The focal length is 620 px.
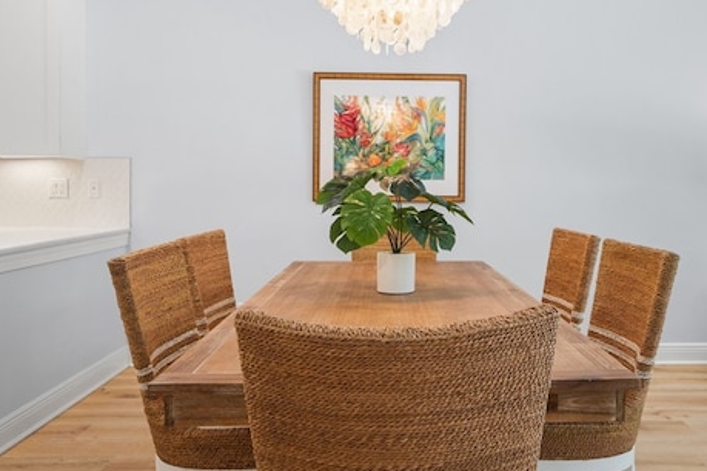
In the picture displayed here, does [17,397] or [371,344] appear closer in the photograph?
[371,344]

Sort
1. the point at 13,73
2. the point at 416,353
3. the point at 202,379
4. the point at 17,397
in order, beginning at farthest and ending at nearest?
the point at 13,73, the point at 17,397, the point at 202,379, the point at 416,353

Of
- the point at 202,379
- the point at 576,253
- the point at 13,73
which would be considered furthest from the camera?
the point at 13,73

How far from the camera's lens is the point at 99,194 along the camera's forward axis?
12.4 feet

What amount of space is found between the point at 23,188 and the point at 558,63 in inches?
127

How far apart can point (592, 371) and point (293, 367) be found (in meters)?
0.65

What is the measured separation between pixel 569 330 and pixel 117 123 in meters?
3.08

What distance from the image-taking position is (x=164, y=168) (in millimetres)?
3780

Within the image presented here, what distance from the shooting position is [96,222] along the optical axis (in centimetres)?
377

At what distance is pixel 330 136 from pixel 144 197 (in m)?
1.17

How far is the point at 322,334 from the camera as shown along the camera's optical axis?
851mm

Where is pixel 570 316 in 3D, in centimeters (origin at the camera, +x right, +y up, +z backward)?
(76, -28, -214)

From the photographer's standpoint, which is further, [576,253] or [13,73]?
[13,73]

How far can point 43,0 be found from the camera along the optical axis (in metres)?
3.42

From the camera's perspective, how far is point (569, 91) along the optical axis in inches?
143

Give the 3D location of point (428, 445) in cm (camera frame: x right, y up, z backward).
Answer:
(11, -30, -90)

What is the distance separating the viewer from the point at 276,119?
12.2 feet

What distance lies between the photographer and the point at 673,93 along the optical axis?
3602 mm

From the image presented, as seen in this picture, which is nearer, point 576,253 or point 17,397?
point 576,253

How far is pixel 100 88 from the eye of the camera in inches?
148

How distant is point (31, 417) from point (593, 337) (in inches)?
94.2

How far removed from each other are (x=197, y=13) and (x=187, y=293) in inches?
93.7

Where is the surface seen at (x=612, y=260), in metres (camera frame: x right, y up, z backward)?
(0.79, -0.08, -1.86)
